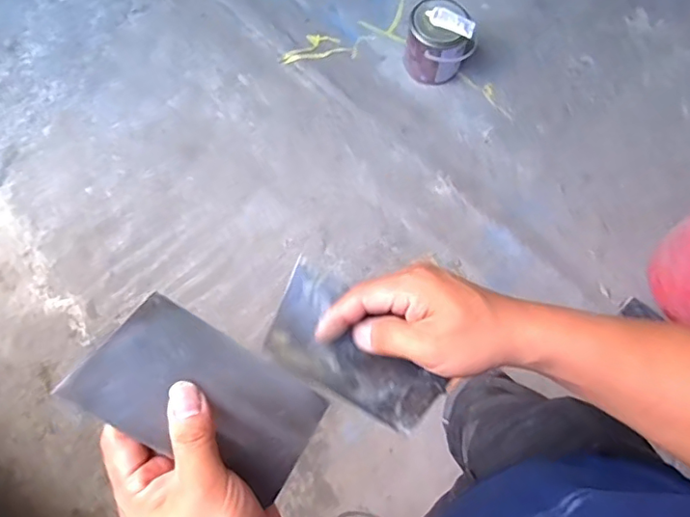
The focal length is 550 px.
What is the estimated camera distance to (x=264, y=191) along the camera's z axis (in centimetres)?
147.5

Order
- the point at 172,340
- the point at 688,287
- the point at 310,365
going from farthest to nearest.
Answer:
the point at 688,287 > the point at 310,365 > the point at 172,340

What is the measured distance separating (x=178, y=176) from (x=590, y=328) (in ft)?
4.39

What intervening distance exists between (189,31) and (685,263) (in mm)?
1472

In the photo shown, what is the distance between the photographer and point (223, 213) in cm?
146.9

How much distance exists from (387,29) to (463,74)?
27.1cm

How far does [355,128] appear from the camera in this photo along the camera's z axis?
5.015 ft

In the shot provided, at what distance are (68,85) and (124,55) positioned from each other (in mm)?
189

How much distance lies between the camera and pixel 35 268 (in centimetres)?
154.0

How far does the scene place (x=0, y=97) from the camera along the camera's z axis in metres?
1.69

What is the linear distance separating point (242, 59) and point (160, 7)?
0.33 m

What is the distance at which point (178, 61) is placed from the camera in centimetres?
161.0

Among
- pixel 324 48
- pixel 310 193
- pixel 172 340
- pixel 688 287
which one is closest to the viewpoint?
pixel 172 340

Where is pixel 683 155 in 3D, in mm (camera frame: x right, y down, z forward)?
(972, -295, 1573)

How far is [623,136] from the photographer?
1602 mm

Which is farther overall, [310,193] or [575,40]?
[575,40]

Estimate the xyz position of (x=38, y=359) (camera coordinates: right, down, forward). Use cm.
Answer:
(-80.9, 26.6, 146.2)

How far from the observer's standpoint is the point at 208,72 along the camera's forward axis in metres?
1.59

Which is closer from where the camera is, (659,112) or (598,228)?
(598,228)

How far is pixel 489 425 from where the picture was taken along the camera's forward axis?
0.73m

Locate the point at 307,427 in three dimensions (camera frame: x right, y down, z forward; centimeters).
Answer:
(-2.3, 10.5, 34.2)

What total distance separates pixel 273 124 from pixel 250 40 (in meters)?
0.30

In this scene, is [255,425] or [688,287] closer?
[255,425]
